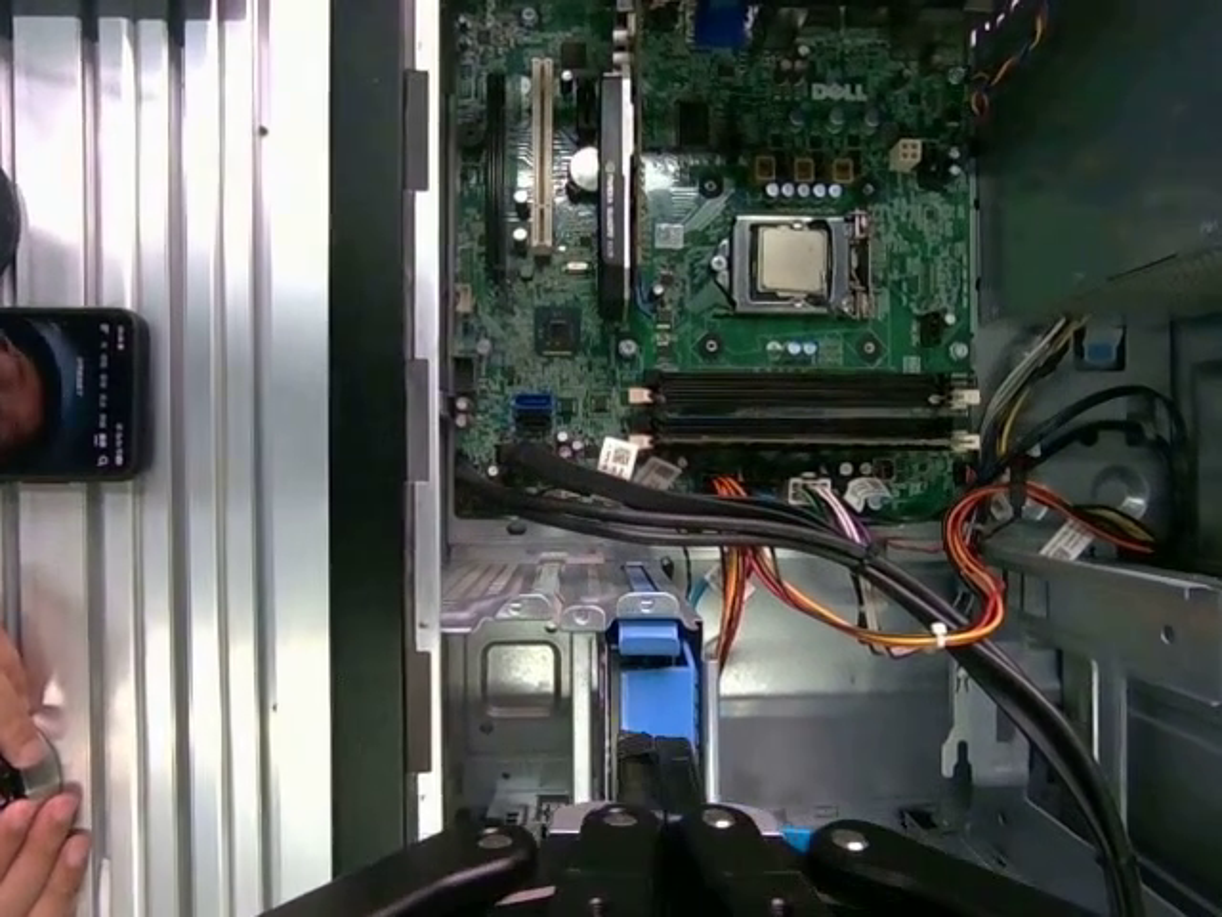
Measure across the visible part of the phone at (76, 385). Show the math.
Actual size ≈ 7.9 cm
Endpoints: (76, 308), (76, 480)
Size in pixels = 480 - 308 = 172 px
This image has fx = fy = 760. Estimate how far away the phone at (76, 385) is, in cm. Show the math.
Distance from the camera = focal length · actual size / size in pixels = 760 · 7.9 / 172 = 34.9 cm
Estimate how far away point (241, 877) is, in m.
0.36
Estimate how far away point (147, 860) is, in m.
0.36
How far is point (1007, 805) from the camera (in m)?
0.33
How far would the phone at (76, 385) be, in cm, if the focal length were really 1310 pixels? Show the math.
Distance from the camera = focal length · actual size / size in pixels = 1310 · 7.9 / 172 = 60.2 cm
